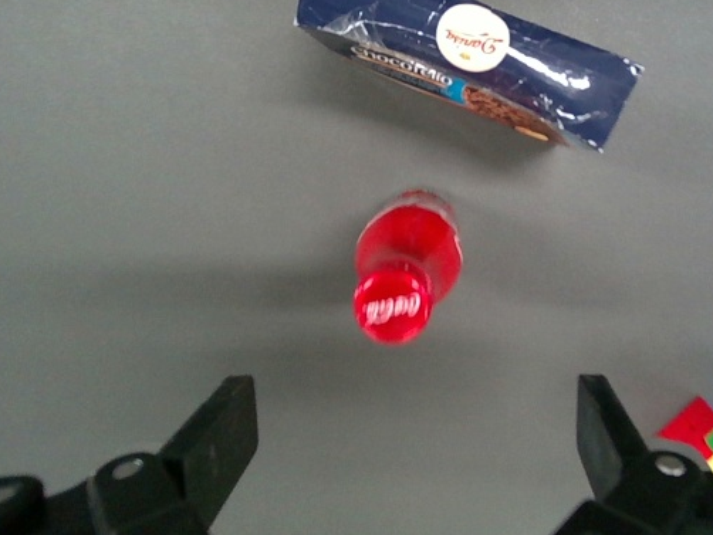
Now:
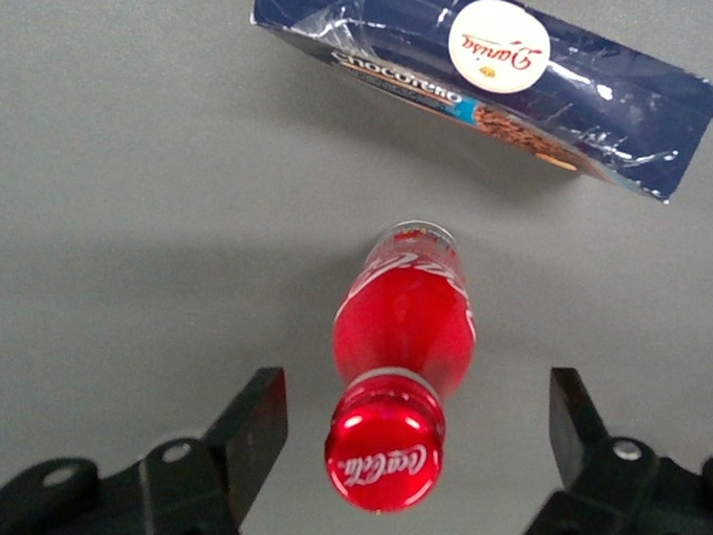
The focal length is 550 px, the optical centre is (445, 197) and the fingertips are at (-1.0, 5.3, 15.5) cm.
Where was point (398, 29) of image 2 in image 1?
[400, 27]
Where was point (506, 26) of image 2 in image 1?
[477, 22]
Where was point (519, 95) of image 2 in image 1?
[488, 73]
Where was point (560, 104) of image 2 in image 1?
[517, 78]
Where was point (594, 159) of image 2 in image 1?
[546, 120]
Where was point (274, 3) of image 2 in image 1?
[311, 10]
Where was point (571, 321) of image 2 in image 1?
[550, 269]
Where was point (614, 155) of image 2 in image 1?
[559, 115]
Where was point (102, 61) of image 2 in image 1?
[166, 61]
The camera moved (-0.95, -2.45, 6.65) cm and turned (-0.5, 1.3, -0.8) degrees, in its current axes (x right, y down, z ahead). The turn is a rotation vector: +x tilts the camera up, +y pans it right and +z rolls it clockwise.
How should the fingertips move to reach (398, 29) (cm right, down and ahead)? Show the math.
Same point in image 1: (400, 27)
Lens distortion: small
Without the rotation = (400, 27) rotated by (0.5, -1.3, 0.8) degrees = (390, 21)
Shift in x = 390 - 398 = -8 px, too small to triangulate
Depth by eye ≈ 17.3 cm
Right of the camera = (x - centre x) * depth / focal length = (398 - 445) * 17.3 / 550 = -1.5 cm
Down from the camera = (y - centre y) * depth / focal length = (29 - 197) * 17.3 / 550 = -5.3 cm
From the fingertips = (right, down, depth) - fingertips = (-1.5, -5.3, 17.3) - (-1.0, 5.3, 15.5) = (-0.5, -10.6, 1.8) cm
If I closed now, would that point be between the fingertips? no
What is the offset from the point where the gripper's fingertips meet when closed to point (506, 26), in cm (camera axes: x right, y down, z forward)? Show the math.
Same point in image 1: (477, 22)
Lens distortion: small
Without the rotation = (477, 22) rotated by (0.5, -1.3, 0.8) degrees = (467, 17)
Shift in x = 467 - 506 = -39 px
Pixels from centre = 467 - 445 = 22 px
Depth = (focal length * move right - pixels from centre * move ahead) / shift = (550 * (-0.95) - 22 * 6.65) / (-39) = (-522.5 - 146.3) / (-39) = -668.8 / (-39) = 17.1 cm
Right of the camera = (x - centre x) * depth / focal length = (506 - 445) * 17.1 / 550 = 1.9 cm
Down from the camera = (y - centre y) * depth / focal length = (26 - 197) * 17.1 / 550 = -5.3 cm
From the fingertips = (right, down, depth) - fingertips = (1.9, -5.3, 17.1) - (-1.0, 5.3, 15.5) = (2.9, -10.6, 1.6) cm
If I closed now, would that point be between the fingertips? no
